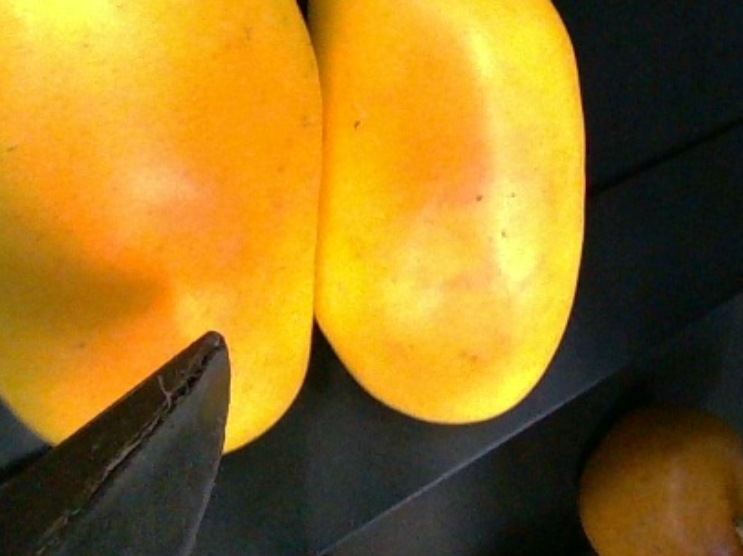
### Is the gripper pointing at the yellow fruit located at x=96, y=57 tightly enough, meaning within 40 mm? Reply YES or NO.
NO

